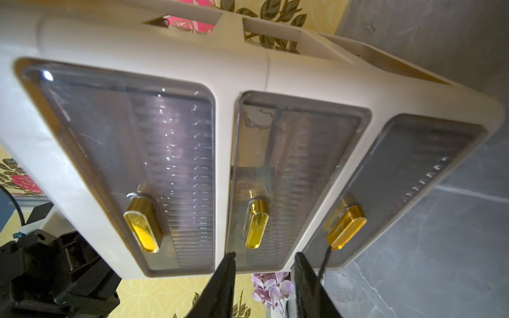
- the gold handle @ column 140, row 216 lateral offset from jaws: Left: 2.7 inches
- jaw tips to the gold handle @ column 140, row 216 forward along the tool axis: 0.5 inches
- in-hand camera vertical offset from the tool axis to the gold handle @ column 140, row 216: Up: 0.6 inches
